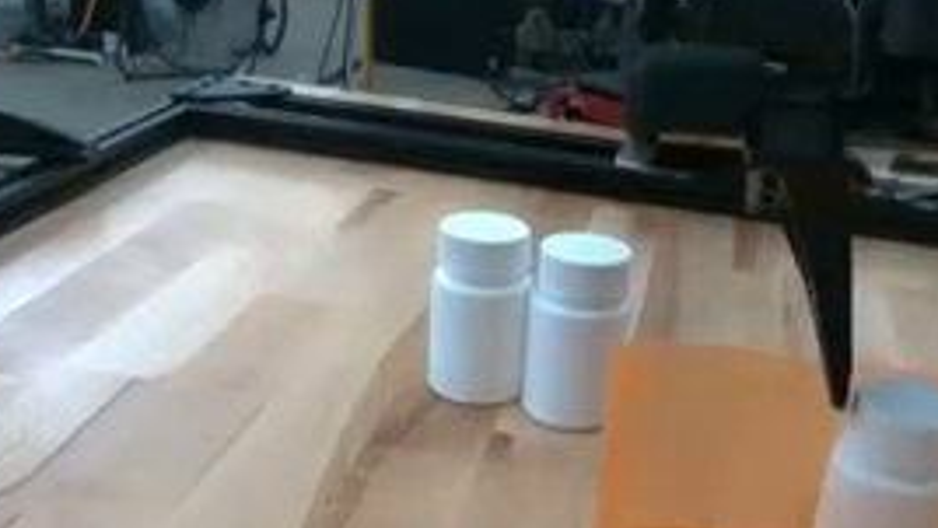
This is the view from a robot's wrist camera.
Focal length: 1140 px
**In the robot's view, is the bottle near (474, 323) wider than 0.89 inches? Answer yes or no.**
Yes.

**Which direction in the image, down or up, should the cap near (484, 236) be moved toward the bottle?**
Down.

